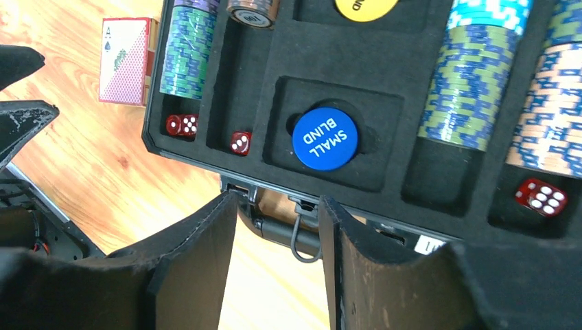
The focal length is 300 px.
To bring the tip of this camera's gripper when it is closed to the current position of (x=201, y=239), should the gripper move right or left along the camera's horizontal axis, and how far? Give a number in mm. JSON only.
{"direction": "left", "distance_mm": 22}

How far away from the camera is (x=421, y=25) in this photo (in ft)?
0.638

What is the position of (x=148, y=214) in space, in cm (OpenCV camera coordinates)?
(-15.9, 5.8, 33.5)

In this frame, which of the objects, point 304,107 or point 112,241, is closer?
point 304,107

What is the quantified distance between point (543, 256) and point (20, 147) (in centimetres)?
25.4

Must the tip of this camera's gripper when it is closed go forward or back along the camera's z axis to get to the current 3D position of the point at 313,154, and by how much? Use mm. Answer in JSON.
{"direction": "forward", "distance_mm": 71}

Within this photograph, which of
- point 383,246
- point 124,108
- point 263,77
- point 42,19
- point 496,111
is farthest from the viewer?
point 42,19

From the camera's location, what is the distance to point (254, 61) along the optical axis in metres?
0.247

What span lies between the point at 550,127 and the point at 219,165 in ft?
0.703

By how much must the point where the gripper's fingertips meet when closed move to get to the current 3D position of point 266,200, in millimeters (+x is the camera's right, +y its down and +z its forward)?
(-14, 16, 119)

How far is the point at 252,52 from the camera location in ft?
0.811

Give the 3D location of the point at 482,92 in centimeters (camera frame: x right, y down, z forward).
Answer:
(10.8, -3.9, 16.2)

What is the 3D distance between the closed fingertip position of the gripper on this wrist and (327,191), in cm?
6.9

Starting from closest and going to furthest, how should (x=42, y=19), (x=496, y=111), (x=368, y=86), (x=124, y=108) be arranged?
(x=496, y=111)
(x=368, y=86)
(x=124, y=108)
(x=42, y=19)

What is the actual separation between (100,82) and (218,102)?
0.565 feet

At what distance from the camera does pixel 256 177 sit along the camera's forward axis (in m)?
0.228

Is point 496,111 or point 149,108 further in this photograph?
point 149,108

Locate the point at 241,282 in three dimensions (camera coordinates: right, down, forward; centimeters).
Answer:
(-4.8, 12.1, 29.8)

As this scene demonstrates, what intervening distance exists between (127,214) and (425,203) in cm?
32.0

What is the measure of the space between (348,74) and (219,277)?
0.498 feet

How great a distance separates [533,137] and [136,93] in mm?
333

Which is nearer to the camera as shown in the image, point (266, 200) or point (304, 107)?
point (304, 107)

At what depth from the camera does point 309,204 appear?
0.219 metres

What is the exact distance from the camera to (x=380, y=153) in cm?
20.9

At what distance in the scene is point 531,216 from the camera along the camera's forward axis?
182 millimetres

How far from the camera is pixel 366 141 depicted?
0.216 metres

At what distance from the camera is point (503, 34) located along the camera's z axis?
6.22 inches
